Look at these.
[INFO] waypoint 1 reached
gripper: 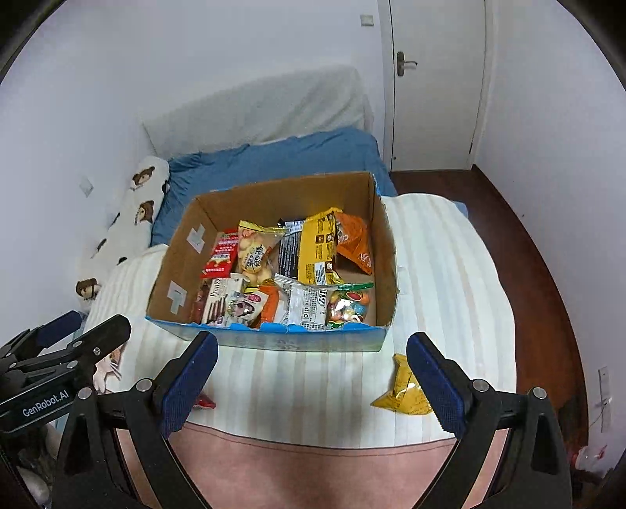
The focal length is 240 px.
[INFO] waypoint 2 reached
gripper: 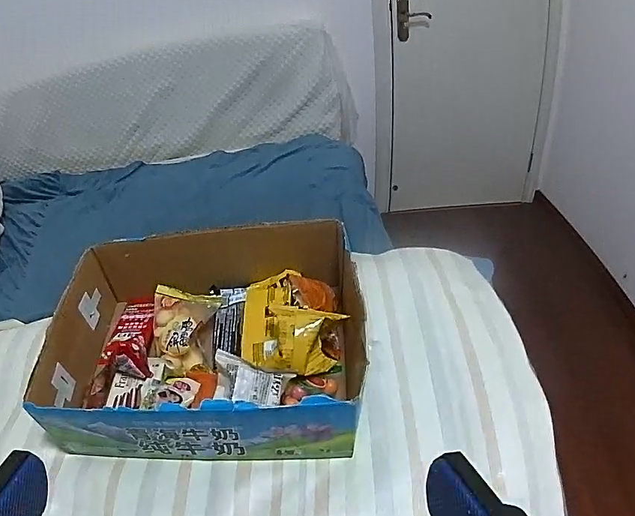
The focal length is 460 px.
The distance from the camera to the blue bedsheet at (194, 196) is 152.7 centimeters.
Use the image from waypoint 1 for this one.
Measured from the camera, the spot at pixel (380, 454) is 25.4 centimeters away.
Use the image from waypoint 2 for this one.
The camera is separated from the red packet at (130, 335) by 59.7 centimeters.
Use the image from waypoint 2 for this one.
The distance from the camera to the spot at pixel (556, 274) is 187.3 centimeters.
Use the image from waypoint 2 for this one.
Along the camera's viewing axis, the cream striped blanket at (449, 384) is 54.5 centimeters out.
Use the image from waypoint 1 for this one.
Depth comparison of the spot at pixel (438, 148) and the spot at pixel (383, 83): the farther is the spot at pixel (438, 148).
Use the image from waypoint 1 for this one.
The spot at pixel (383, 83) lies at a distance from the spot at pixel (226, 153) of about 117.4 centimeters.
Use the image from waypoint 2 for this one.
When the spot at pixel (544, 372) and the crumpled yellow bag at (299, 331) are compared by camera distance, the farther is the spot at pixel (544, 372).
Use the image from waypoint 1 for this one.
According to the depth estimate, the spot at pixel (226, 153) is 138.7 centimeters from the camera.
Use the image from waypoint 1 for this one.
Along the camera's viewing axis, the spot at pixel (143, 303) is 44.4 centimeters out.
